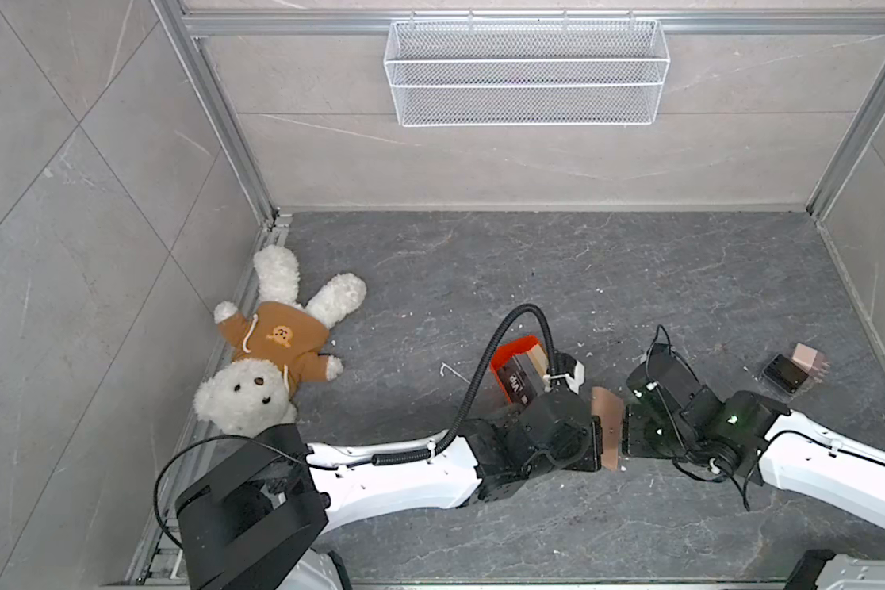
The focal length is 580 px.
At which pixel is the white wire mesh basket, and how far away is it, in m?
(597, 90), 1.004 m
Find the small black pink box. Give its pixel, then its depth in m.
(790, 374), 0.960 m
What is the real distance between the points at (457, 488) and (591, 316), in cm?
54.9
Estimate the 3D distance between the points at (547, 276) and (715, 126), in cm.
43.3
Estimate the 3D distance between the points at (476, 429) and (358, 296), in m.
0.473
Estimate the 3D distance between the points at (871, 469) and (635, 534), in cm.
41.4
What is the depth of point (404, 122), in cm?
96.8
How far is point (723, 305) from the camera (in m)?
1.084
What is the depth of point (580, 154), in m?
1.164
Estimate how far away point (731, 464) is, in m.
0.571
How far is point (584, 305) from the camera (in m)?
1.081
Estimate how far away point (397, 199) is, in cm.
125.5
